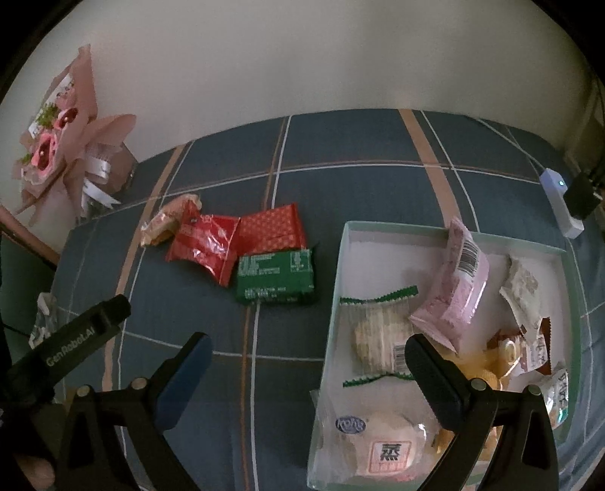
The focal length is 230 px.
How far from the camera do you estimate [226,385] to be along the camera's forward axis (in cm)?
18.6

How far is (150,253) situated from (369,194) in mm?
296

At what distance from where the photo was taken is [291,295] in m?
0.191

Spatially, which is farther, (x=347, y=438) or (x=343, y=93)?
(x=343, y=93)

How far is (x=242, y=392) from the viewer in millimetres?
181

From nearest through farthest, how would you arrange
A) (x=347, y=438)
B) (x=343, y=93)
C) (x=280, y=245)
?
(x=347, y=438) < (x=280, y=245) < (x=343, y=93)

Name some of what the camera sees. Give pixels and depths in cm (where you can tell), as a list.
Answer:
- dotted red packet [272,226]: 23.4 cm
- clear crinkled rice cracker packet [378,335]
- round bun packet [382,445]: 10.8 cm
- beige bar wrapper [163,223]: 24.0 cm
- flat green packet [276,277]: 19.5 cm
- shallow rectangular tray [378,226]: 19.5 cm

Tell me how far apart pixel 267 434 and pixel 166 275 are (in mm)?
212

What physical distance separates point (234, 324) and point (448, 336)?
18.9cm

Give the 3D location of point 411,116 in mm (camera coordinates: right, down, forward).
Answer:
(175, -247, 300)

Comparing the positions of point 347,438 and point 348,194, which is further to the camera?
point 348,194

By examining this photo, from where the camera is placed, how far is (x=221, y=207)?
0.275m

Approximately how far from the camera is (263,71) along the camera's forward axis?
0.270 metres

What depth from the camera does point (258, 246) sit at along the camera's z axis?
0.750ft

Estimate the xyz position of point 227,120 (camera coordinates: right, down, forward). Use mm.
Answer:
(-146, -266, 349)

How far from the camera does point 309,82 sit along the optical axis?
28.9cm

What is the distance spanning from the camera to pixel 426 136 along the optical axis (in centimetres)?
27.4

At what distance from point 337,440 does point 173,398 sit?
10.6 centimetres
